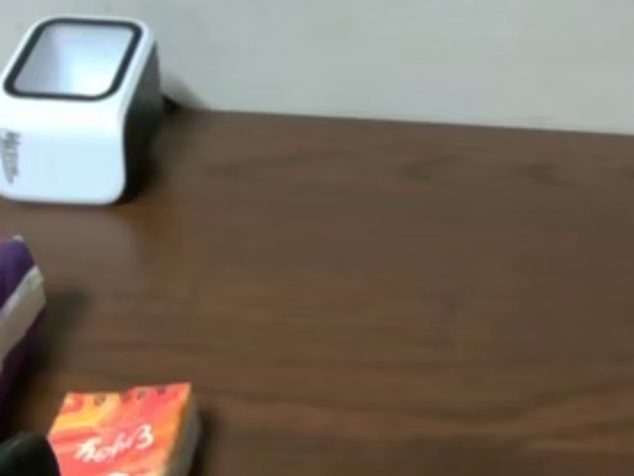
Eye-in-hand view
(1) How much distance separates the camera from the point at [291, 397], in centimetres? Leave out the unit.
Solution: 34.2
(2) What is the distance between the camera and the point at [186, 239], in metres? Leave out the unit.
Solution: 0.457
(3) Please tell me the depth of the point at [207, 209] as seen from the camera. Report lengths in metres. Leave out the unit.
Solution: 0.486
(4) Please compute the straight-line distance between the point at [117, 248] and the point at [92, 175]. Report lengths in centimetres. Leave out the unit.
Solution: 5.7
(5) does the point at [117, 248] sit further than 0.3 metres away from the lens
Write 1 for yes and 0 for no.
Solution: 1
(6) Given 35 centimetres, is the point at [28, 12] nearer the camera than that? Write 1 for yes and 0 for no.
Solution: 0
